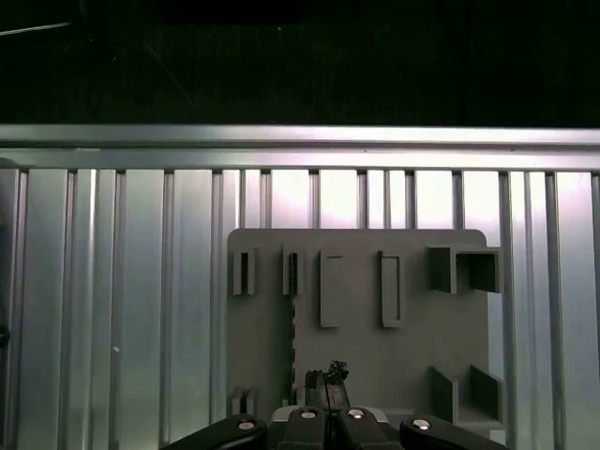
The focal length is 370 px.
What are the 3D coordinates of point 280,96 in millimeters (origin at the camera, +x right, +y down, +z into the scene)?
(-57, -390, 1084)

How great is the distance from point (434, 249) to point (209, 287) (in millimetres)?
179

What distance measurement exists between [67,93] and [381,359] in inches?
47.10

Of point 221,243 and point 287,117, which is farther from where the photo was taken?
point 287,117

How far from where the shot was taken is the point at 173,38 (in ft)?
3.570

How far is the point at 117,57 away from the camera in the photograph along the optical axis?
1.083m

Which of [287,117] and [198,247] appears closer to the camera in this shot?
[198,247]

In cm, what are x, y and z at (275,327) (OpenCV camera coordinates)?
(-2.0, 7.7, 29.1)

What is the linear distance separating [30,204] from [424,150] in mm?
325

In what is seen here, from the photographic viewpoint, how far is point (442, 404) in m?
0.267

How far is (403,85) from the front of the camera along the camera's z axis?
1.094 metres

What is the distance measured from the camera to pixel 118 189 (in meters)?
0.303

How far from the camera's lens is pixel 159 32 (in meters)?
1.088

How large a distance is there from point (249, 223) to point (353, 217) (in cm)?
8.5

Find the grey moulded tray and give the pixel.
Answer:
[376, 376]

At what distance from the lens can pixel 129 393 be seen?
291 millimetres

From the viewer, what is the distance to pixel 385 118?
108.6 centimetres

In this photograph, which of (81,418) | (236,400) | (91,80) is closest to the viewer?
(236,400)
